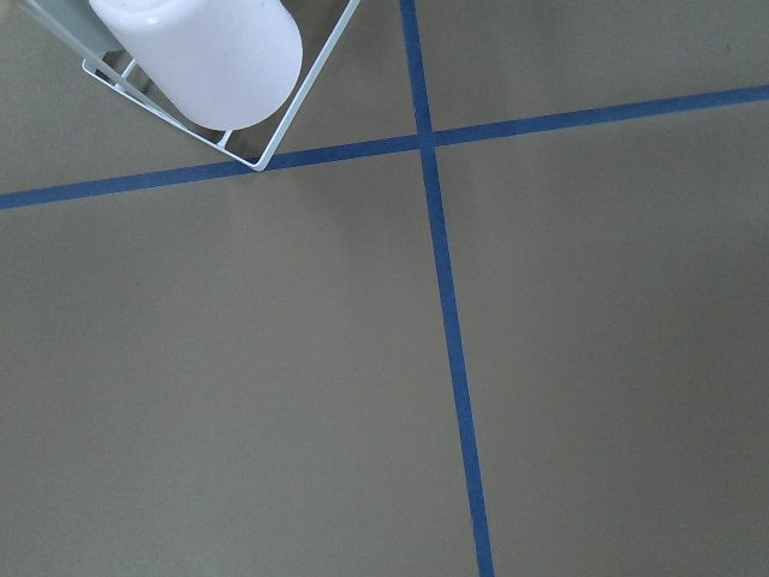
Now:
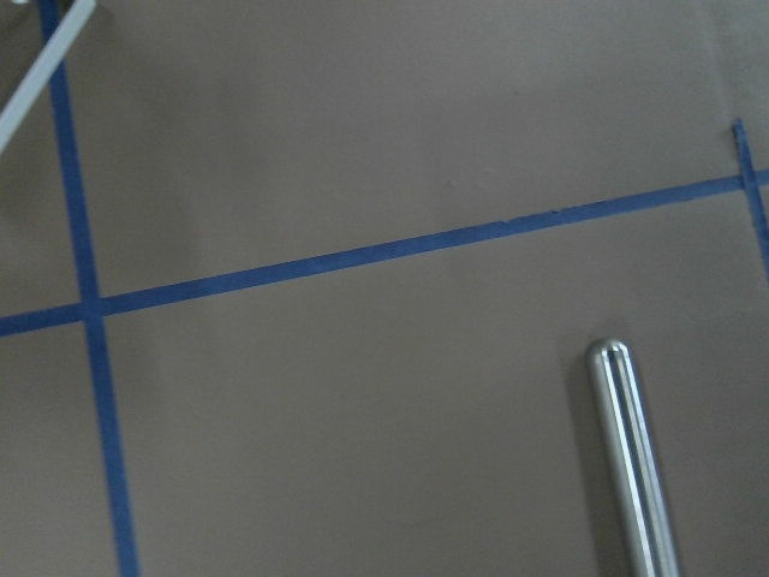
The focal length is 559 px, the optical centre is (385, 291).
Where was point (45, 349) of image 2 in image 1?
[390, 169]
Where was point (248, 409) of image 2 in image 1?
[543, 229]
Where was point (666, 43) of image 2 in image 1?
out of view
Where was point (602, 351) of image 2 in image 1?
out of view
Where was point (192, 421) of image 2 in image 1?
[500, 235]
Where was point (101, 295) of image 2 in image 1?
[433, 129]
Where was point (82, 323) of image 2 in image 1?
[418, 151]
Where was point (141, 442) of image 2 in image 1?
[460, 248]
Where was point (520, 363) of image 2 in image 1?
out of view
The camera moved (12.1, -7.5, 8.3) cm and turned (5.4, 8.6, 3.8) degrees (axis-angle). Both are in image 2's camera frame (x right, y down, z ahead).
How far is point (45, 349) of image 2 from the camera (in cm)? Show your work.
Same point in image 1: (390, 169)
Lens distortion: small
Without the rotation = (390, 169) rotated by (-5.4, -8.6, -3.8) degrees = (300, 225)
Shift in x = 300 - 45 = 255 px
Pixels from centre = 300 - 385 = -85 px
Depth = (focal length * move right - pixels from centre * move ahead) / shift = (559 * 12.1 - (-85) * 8.3) / 255 = (6763.9 - (-705.5)) / 255 = 7469.4 / 255 = 29.3 cm
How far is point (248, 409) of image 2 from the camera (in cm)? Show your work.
Same point in image 1: (543, 229)
Lens distortion: small
Without the rotation = (543, 229) rotated by (-5.4, -8.6, -3.8) degrees = (452, 276)
Shift in x = 452 - 248 = 204 px
Pixels from centre = 452 - 385 = 67 px
Depth = (focal length * move right - pixels from centre * move ahead) / shift = (559 * 12.1 - 67 * 8.3) / 204 = (6763.9 - 556.1) / 204 = 6207.8 / 204 = 30.4 cm
